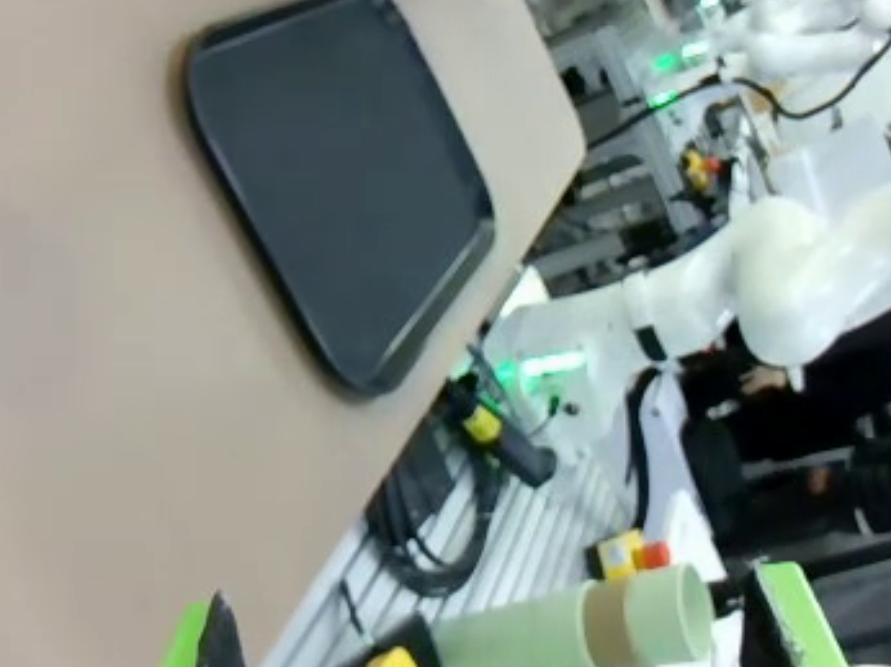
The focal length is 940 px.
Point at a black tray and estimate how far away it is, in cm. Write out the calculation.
Position in the image: (336, 150)
Edges: (268, 12), (429, 334)
Size in pixels = sqrt((429 - 268)^2 + (334 - 12)^2) = 360 px
Actual size: about 26.2 cm
Depth = focal length * actual size / size in pixels = 940 * 26.2 / 360 = 68.4 cm
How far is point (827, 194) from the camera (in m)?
2.478
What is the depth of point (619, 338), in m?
1.095
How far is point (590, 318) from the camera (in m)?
1.113
